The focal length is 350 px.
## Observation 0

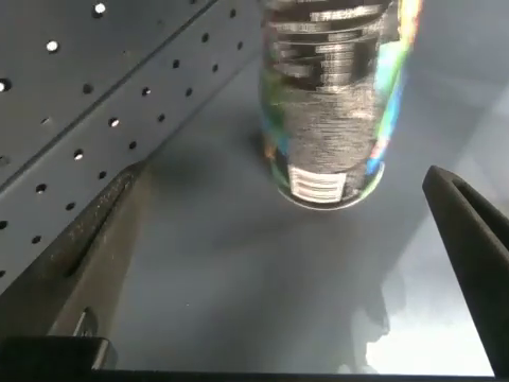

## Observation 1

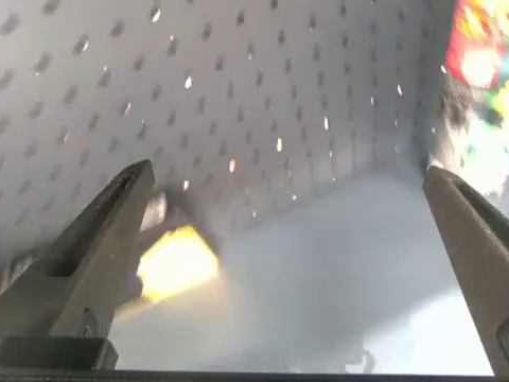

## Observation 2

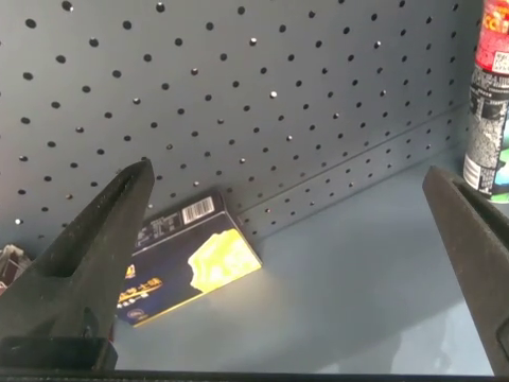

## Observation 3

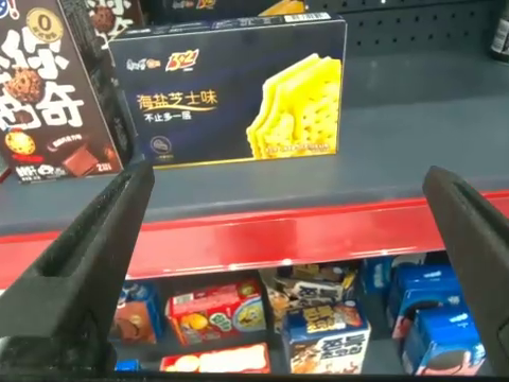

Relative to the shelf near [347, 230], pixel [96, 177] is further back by 4.6 cm.
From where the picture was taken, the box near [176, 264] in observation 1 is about 35.4 cm away.
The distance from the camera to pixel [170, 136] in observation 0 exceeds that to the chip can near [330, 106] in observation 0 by 8.6 cm.
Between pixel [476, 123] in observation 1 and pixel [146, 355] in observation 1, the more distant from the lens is pixel [146, 355] in observation 1.
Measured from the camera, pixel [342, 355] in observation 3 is 49.6 cm away.
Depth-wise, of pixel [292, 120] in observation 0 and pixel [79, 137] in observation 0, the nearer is pixel [292, 120] in observation 0.
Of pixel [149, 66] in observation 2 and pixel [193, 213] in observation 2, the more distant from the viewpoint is pixel [193, 213] in observation 2.
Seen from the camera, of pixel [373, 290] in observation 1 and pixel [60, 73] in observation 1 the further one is pixel [373, 290] in observation 1.
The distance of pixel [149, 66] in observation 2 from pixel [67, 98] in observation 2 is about 6.8 cm.
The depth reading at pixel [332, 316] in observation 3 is 48.4 cm.
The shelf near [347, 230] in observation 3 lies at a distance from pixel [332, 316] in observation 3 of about 26.8 cm.
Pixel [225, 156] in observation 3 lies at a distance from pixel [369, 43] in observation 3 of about 29.6 cm.
